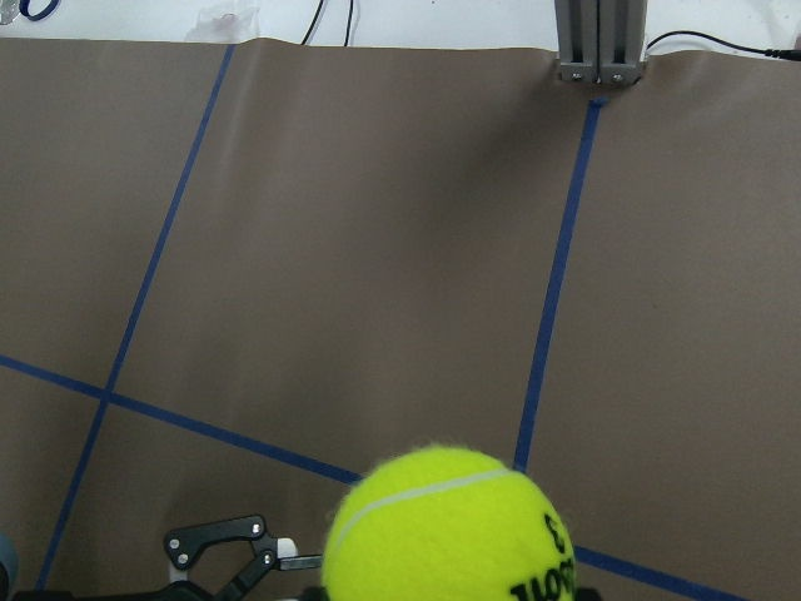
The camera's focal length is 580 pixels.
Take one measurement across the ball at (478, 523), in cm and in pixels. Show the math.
Real size ≈ 5.3 cm
Endpoints: (333, 523), (561, 523)
Apparent size = 561 − 333 = 228 px
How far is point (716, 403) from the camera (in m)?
0.404
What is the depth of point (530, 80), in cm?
51.4
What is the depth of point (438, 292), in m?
0.490
